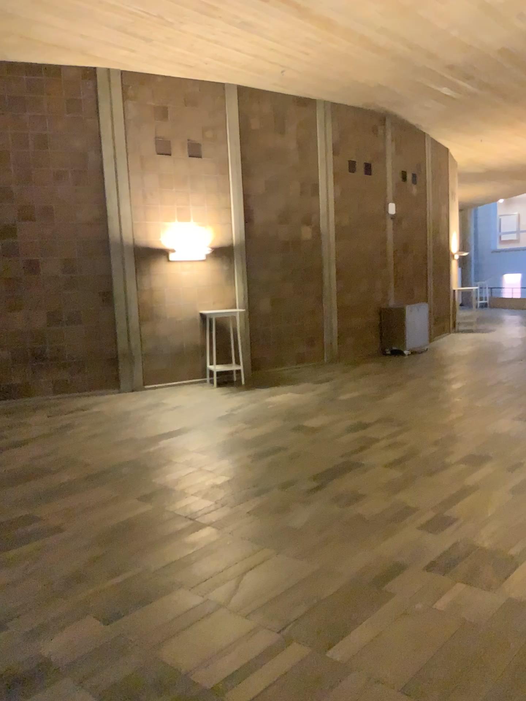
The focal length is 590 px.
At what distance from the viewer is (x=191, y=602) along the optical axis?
9.46 ft

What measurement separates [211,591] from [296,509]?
1123 mm

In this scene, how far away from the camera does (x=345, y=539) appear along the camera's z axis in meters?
3.50

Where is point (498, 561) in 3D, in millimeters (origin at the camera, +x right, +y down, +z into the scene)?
(1274, 1176, 3150)

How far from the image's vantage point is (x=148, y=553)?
11.3 feet

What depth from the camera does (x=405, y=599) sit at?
2.83 meters

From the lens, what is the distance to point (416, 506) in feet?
12.9

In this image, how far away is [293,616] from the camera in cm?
272

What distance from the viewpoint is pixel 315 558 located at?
3.28 metres

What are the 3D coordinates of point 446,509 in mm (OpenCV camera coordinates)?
(1221, 1101, 3871)

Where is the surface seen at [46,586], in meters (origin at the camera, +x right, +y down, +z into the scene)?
(-1.14, 1.29, 3.11)

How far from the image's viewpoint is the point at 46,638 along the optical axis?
8.66 ft

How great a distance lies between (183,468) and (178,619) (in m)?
2.26

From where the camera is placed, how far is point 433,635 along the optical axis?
100 inches
